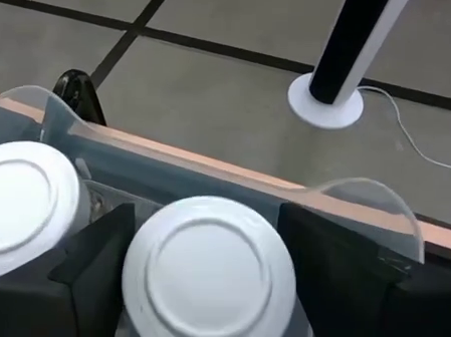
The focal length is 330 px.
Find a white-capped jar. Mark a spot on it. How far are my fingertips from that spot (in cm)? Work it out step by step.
Where the fingertips would meet: at (208, 216), depth ≈ 11.0 cm
White-capped jar: at (210, 281), depth ≈ 8.4 cm
Ahead = object depth − fingertip depth = 8.4 − 11.0 = -2.6 cm
Right of the fingertips ≈ -0.2 cm
Down from the fingertips ≈ 1.2 cm
Distance = √(ahead² + right² + down²) = √((-2.6)² + (-0.2)² + 1.2²) = 2.9 cm
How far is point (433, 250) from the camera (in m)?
0.179
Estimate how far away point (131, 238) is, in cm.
9.5
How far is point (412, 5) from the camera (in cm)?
167.1
